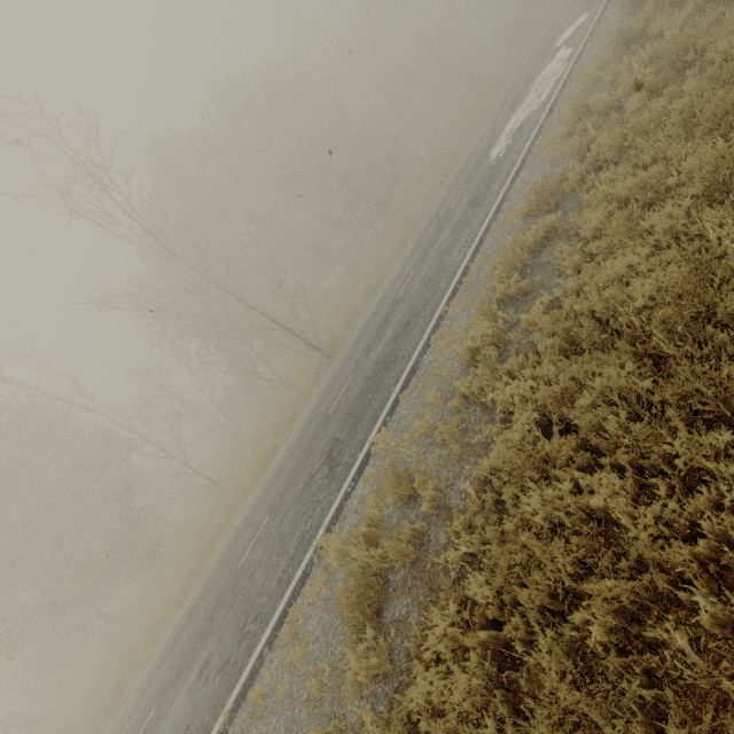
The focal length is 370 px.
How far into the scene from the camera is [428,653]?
145 inches

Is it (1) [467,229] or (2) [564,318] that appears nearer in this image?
(2) [564,318]

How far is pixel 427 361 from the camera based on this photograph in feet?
28.7

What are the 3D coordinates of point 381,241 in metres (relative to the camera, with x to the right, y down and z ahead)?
(1.08, -9.46, 27.64)

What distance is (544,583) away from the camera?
3451 millimetres

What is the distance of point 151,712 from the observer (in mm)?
8992

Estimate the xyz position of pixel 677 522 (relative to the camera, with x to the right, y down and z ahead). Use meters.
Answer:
(2.45, 1.23, 2.90)

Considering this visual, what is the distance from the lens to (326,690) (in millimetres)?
5055

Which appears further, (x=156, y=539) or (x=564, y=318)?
(x=156, y=539)

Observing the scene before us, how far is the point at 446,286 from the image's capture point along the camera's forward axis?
1034 cm

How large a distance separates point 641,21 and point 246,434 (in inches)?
1017

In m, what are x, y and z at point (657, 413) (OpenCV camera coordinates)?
(2.76, 0.44, 3.48)

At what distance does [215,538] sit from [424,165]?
3165 centimetres

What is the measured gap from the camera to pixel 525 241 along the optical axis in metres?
7.76

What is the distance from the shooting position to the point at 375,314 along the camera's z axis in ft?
49.6

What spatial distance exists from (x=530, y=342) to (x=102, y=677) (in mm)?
22861

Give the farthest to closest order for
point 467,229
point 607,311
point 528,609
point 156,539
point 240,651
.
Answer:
point 156,539 → point 467,229 → point 240,651 → point 607,311 → point 528,609

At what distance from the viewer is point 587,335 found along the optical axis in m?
4.97

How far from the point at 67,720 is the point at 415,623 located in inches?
897

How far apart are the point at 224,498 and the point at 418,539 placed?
49.9 ft

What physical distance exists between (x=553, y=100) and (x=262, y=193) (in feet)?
74.7

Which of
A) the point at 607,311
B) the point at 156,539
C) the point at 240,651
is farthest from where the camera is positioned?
the point at 156,539

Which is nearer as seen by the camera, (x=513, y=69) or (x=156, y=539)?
(x=156, y=539)
